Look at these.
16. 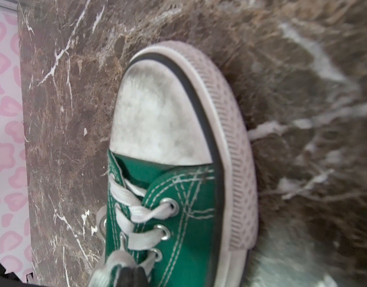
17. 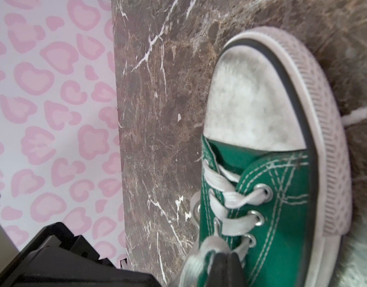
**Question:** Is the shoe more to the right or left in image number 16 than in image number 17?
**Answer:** left

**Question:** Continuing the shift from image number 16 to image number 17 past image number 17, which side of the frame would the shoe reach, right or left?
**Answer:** right

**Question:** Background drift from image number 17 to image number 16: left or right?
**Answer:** left

